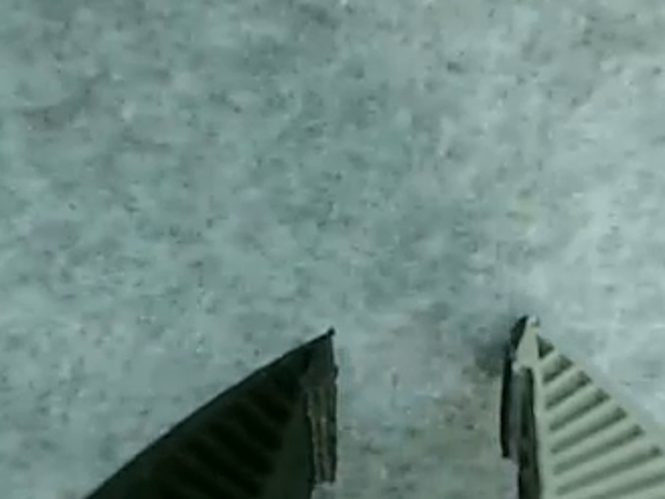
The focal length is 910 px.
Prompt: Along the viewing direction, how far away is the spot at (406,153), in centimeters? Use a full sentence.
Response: From the lens, the spot at (406,153) is about 11.7 centimeters away.

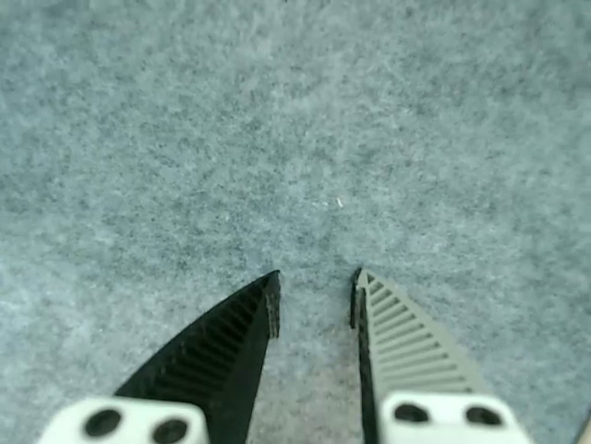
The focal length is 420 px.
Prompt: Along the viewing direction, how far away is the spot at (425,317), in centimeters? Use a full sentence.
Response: From the lens, the spot at (425,317) is about 9.9 centimeters away.

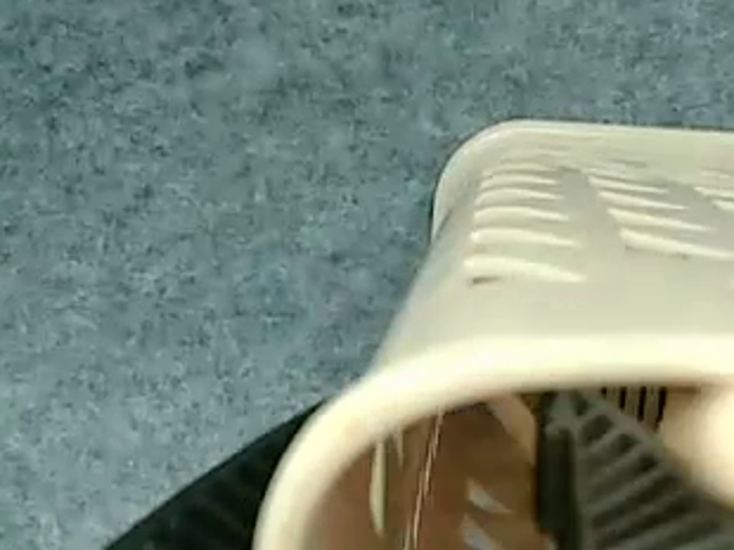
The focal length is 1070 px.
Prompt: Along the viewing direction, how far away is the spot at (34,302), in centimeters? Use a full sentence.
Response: From the lens, the spot at (34,302) is about 24.0 centimeters away.

